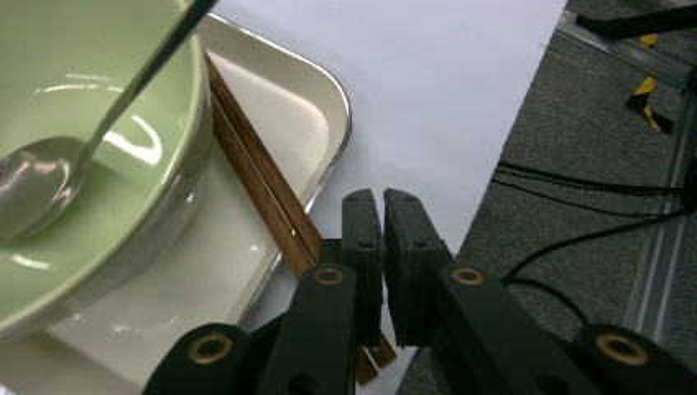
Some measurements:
Locate the chopsticks with one point. Answer "unknown" if you can't see it. Answer: (255, 183)
Locate the grey floor with one point. Answer "unknown" if you can't see it. Answer: (594, 199)
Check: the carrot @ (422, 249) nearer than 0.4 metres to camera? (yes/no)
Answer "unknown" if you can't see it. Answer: unknown
